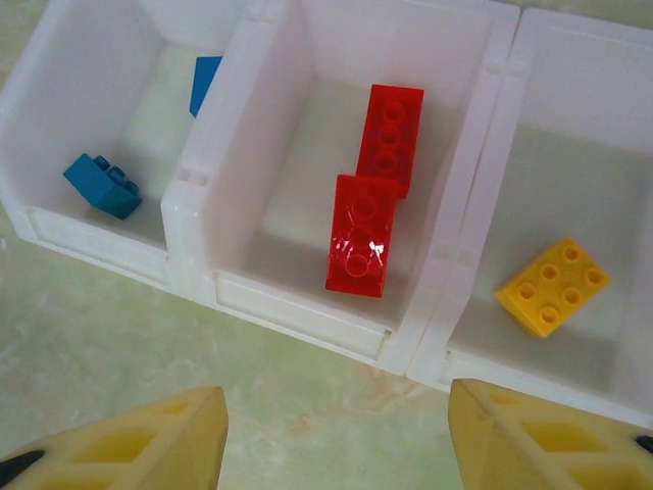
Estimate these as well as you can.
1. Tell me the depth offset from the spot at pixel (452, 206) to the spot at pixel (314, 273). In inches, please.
3.0
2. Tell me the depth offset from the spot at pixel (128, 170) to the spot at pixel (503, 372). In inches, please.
-3.6
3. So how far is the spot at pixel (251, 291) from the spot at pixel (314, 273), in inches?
2.0
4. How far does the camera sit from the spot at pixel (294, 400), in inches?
9.2
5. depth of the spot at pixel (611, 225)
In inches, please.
9.2
